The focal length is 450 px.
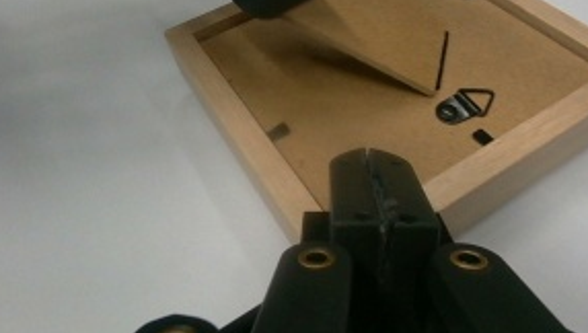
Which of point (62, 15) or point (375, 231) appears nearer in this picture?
point (375, 231)

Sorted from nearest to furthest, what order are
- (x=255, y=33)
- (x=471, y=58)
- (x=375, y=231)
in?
(x=375, y=231) → (x=471, y=58) → (x=255, y=33)

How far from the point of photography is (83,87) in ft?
0.692

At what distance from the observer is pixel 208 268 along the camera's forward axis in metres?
0.146

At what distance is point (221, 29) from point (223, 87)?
0.034 meters

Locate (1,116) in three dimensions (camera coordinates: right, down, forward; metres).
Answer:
(-0.130, -0.022, 0.207)

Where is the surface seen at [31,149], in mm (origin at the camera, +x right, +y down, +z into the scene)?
(-108, -7, 191)

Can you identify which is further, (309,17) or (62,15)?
(62,15)

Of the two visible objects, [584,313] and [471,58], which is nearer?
[584,313]

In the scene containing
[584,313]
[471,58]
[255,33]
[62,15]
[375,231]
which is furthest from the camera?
[62,15]

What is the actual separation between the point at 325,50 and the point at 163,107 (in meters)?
0.078

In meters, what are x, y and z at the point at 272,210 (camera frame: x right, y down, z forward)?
(-0.006, 0.013, 0.133)

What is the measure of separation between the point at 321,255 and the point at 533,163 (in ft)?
0.282

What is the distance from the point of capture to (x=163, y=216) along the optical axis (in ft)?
0.526

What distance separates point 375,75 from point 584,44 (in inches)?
2.66

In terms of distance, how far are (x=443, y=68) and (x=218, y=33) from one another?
0.085 m

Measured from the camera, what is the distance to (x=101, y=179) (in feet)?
0.575

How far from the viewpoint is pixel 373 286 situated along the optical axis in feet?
0.241

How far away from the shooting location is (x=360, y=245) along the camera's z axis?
7.2 centimetres

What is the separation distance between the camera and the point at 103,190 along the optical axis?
17.2 centimetres

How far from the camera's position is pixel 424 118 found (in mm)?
134

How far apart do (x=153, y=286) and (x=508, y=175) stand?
0.370ft

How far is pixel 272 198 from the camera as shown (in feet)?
0.407
